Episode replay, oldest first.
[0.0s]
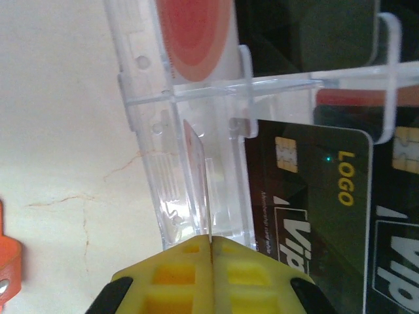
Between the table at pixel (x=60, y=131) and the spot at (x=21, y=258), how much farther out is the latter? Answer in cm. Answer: 2.7
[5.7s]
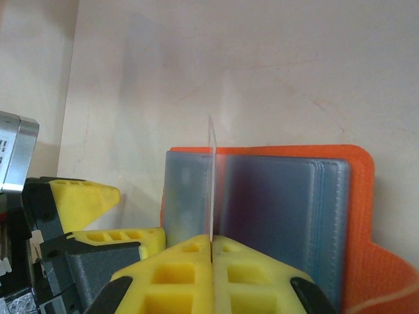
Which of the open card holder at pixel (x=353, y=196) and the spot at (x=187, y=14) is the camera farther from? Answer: spot at (x=187, y=14)
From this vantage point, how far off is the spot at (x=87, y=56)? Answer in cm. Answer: 44.4
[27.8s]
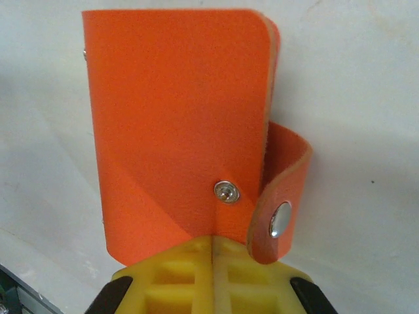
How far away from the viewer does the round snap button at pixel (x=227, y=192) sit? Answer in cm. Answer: 7.9
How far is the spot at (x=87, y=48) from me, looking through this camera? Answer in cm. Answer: 8.6
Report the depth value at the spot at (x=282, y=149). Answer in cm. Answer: 7.9
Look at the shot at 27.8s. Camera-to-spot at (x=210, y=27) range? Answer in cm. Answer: 6.3
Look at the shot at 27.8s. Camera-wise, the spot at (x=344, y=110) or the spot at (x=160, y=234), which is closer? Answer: spot at (x=344, y=110)
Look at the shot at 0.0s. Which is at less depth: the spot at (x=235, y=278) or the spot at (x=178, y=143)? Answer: spot at (x=235, y=278)
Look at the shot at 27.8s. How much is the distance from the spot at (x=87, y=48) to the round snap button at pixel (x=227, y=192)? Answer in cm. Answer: 6.7
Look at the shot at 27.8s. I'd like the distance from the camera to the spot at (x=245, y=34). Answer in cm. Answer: 6.0
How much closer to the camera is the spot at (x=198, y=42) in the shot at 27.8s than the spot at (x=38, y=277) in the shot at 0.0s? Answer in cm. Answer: 11.8
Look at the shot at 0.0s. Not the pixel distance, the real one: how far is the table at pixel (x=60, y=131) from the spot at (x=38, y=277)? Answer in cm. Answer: 11.3
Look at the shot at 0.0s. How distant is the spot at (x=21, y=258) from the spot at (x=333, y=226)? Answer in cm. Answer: 20.1
